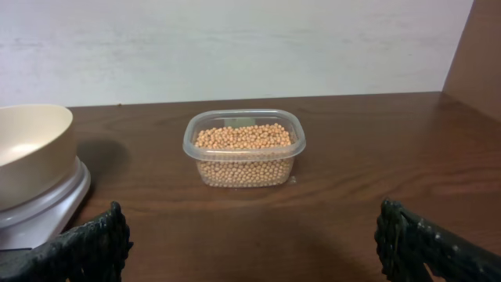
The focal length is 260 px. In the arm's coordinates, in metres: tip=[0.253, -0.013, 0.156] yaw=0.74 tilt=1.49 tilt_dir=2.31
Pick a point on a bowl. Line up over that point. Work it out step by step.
Bowl: pixel (37, 138)
Going straight down, the gripper lands: below the image
Offset right in the image ≈ -0.300 m
Offset up in the image ≈ 0.240 m
Image right, in the arm's axes = (cos(yaw), sin(yaw)) = (cos(0.74), sin(0.74)) = (0.738, 0.674)
Image up, in the arm's axes = (-sin(yaw), cos(yaw)) = (-0.674, 0.738)
Move = offset right · image right + offset up · image up = -0.300 · (0.738, 0.674) + 0.240 · (-0.674, 0.738) = (-0.383, -0.025) m
New position = tip + move = (0.253, -0.013) + (-0.383, -0.025) = (-0.130, -0.038) m
Length of the move = √((-0.383)² + (-0.025)²) = 0.384 m
Lined up before the move (within 0.02 m)? 0.384 ≥ 0.02, so no
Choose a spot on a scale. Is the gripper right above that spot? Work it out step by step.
Scale: pixel (34, 222)
Going straight down, the gripper lands: below the image
Offset right in the image ≈ -0.240 m
Offset up in the image ≈ 0.129 m
Image right, in the arm's axes = (cos(yaw), sin(yaw)) = (cos(0.74), sin(0.74)) = (0.738, 0.674)
Image up, in the arm's axes = (-sin(yaw), cos(yaw)) = (-0.674, 0.738)
Move = offset right · image right + offset up · image up = -0.240 · (0.738, 0.674) + 0.129 · (-0.674, 0.738) = (-0.264, -0.067) m
New position = tip + move = (0.253, -0.013) + (-0.264, -0.067) = (-0.011, -0.080) m
Length of the move = √((-0.264)² + (-0.067)²) = 0.272 m
Lined up (within 0.02 m)? 0.272 ≥ 0.02, so no
